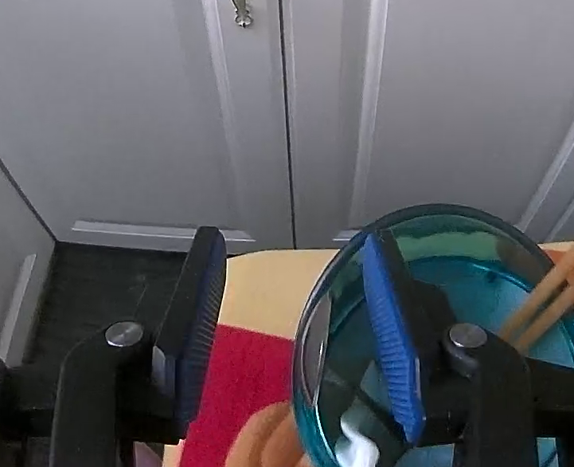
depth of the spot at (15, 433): 70 mm
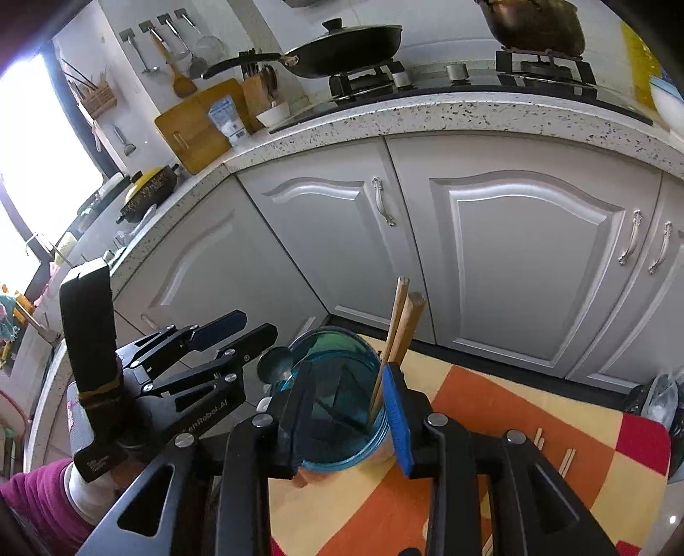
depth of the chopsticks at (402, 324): 123 mm
